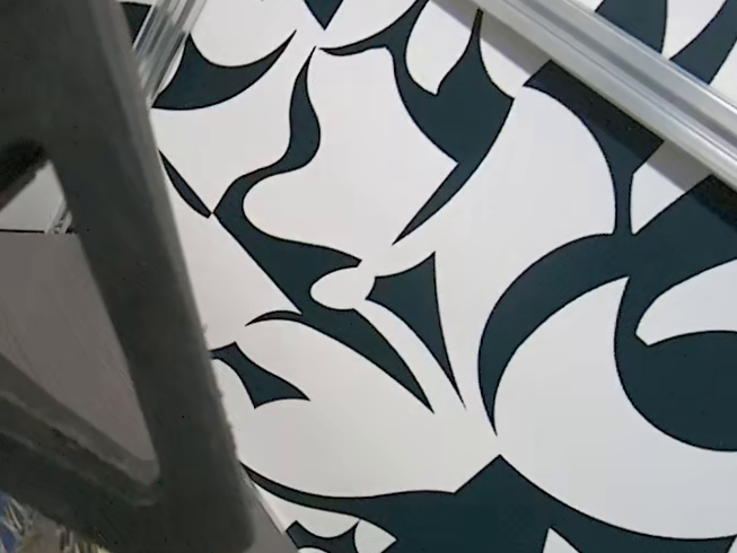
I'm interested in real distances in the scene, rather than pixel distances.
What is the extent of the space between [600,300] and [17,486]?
54.8cm

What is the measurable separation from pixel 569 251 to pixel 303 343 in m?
0.222

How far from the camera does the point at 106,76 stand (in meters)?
0.082

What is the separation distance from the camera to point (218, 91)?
77.8 cm

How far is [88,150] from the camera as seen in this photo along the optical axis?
84 mm

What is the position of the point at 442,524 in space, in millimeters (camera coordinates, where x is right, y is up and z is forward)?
(53, -185, 658)

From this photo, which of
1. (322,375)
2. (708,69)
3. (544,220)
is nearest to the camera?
(708,69)

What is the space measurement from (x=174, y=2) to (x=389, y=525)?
51.0 cm

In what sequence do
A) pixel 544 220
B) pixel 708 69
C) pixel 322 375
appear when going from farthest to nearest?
pixel 322 375, pixel 544 220, pixel 708 69

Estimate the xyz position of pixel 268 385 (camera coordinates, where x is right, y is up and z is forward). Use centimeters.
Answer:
(-9.4, -9.7, 74.3)

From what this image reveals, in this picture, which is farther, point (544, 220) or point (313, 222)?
point (313, 222)

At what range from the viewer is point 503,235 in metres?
0.643

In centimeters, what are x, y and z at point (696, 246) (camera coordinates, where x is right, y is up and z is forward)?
(18.2, 1.3, 58.6)

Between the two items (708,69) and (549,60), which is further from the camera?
(549,60)

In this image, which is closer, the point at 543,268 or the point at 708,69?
the point at 708,69

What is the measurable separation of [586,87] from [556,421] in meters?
0.213

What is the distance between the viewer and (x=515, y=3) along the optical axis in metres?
0.612

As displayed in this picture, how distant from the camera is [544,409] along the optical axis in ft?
2.054

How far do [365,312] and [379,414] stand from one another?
0.082 m

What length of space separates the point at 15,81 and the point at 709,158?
0.517 m

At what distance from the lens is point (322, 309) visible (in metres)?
0.717

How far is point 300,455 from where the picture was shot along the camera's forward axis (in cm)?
72.4

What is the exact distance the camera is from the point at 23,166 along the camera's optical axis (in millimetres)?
87
